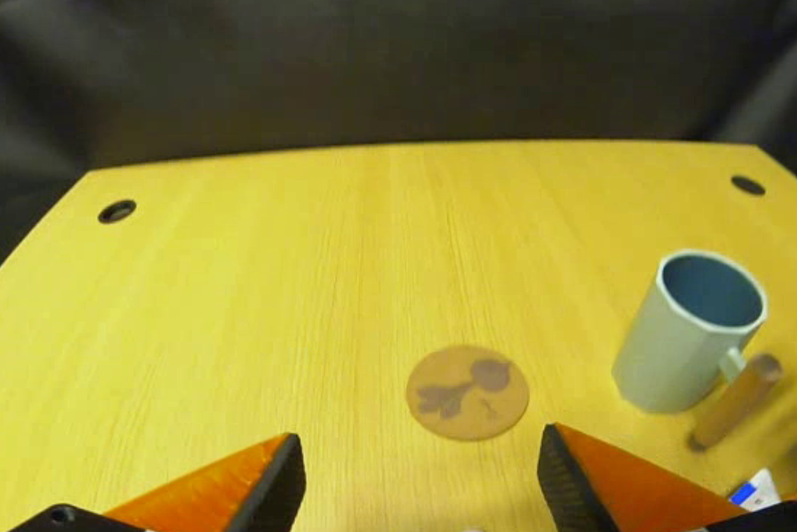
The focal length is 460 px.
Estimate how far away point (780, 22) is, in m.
0.542
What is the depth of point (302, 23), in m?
0.501
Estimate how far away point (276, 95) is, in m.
0.566
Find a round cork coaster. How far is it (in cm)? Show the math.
Position in the image: (468, 391)
Endpoints: (405, 393), (529, 393)
Span in the image = 529 − 405 = 124 px
Real span ≈ 9.2 cm
Distance from the camera = focal length × real span / span in the image = 460 × 9.2 / 124 = 34.1 cm
